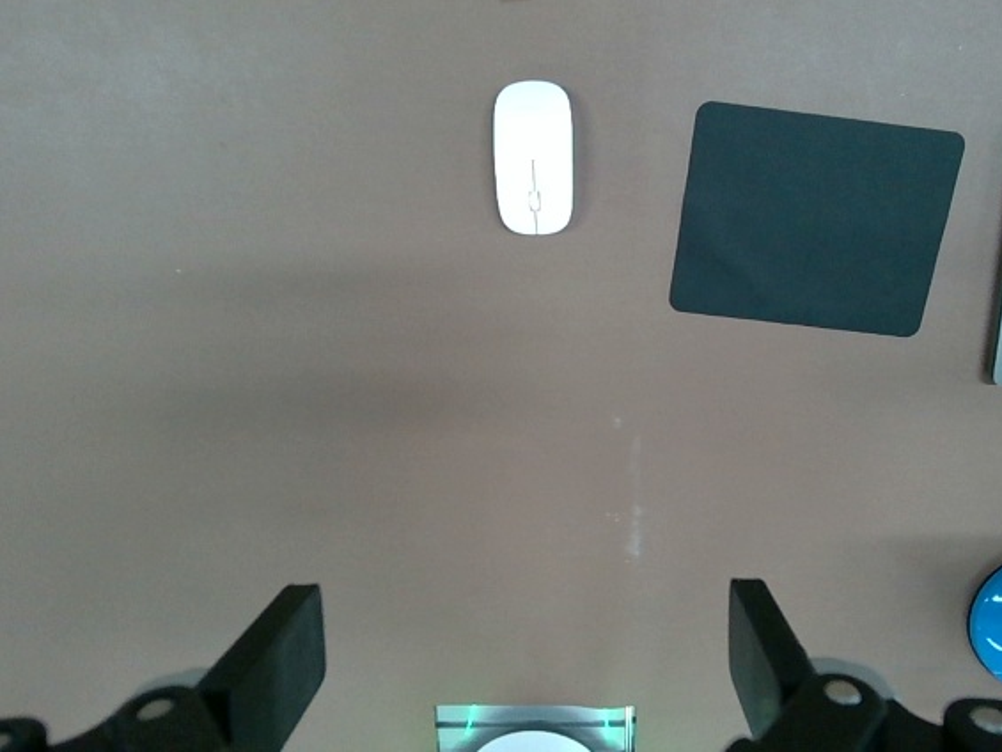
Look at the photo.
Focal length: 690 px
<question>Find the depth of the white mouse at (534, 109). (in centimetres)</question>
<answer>Roughly 50.7 cm from the viewpoint.</answer>
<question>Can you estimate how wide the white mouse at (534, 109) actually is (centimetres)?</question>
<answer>Around 5.7 cm, I'd say.</answer>
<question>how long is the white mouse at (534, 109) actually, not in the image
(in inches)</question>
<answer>Approximately 4.5 in.</answer>
